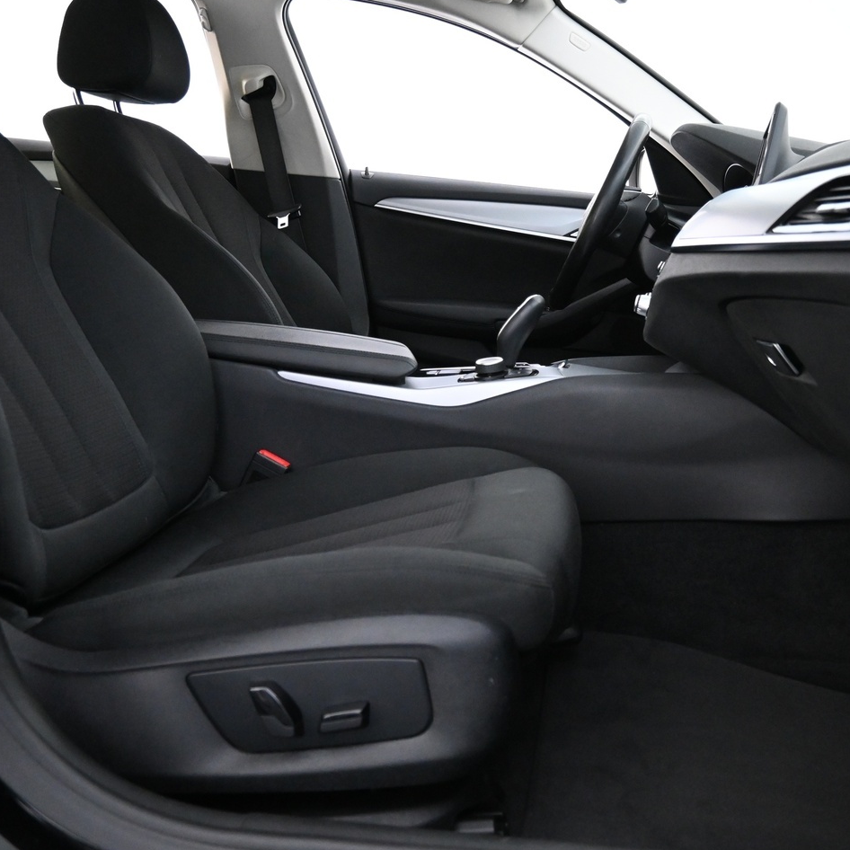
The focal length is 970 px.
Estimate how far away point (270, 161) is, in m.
2.047
